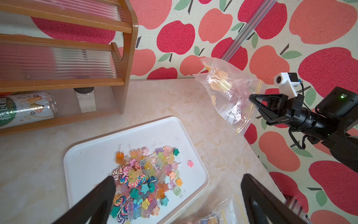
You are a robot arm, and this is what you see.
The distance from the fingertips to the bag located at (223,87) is 0.314 m.
